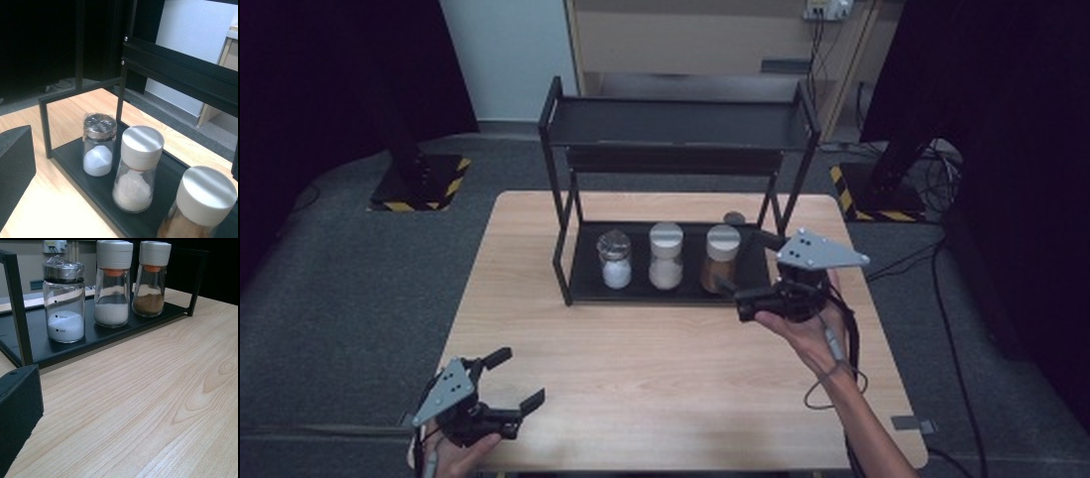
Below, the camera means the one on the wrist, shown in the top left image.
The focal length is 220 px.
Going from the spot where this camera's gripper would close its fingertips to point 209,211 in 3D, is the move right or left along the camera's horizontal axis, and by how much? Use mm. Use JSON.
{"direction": "right", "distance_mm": 84}

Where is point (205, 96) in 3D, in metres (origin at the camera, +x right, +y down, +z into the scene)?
(0.139, -0.036, 0.348)

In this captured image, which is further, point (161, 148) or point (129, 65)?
point (129, 65)

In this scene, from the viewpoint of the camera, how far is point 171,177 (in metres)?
0.420

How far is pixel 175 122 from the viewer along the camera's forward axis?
1845 millimetres

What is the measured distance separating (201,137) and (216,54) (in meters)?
0.630

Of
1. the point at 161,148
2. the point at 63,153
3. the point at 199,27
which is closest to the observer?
the point at 161,148

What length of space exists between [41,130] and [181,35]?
1.364 meters

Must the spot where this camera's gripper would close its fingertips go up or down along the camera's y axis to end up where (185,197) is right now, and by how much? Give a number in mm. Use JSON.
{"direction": "down", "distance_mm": 76}

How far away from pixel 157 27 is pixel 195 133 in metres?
0.873

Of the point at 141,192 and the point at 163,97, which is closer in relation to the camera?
the point at 141,192

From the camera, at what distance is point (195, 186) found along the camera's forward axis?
0.231m

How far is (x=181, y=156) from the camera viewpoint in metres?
0.493

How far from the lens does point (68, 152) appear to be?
455mm

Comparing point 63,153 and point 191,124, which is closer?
point 63,153

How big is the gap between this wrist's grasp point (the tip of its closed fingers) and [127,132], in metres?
0.185

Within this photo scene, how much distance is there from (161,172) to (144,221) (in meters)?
0.120

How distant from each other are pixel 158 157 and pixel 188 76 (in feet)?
0.513

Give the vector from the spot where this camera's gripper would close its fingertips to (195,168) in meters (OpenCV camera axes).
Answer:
(0.084, 0.051, 0.143)

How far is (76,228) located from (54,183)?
0.344 feet

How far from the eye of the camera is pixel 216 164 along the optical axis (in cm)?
47.7

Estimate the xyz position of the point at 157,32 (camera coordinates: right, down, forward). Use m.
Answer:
(0.287, -0.654, 1.630)

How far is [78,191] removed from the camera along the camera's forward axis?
0.391m

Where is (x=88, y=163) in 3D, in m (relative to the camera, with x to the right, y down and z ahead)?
(-0.054, 0.079, 0.387)

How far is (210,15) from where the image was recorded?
1.367 m

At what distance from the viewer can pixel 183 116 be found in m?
1.859

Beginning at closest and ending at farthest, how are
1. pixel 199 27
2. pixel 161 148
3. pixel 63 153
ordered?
pixel 161 148 → pixel 63 153 → pixel 199 27
